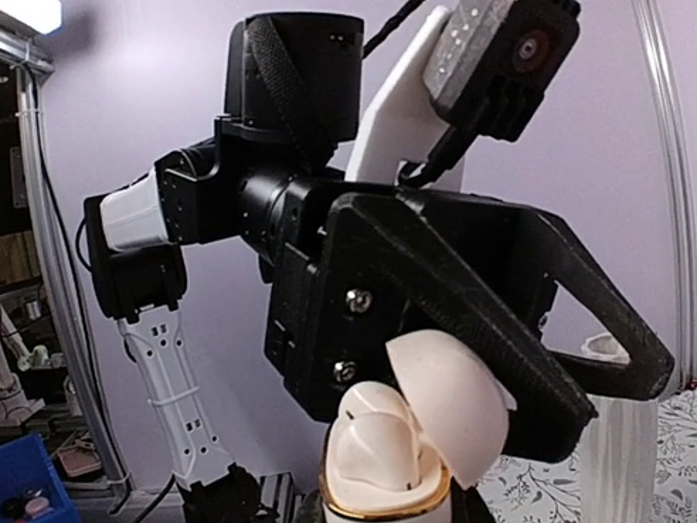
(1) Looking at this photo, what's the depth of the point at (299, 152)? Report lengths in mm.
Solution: Roughly 210 mm.
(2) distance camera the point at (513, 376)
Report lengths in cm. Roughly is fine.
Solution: Roughly 10 cm.
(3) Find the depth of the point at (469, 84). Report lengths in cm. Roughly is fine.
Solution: Roughly 13 cm.
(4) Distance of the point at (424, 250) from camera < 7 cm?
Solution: No.
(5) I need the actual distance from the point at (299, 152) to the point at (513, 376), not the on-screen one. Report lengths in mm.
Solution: Roughly 146 mm.
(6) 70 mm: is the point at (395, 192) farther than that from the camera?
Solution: Yes.
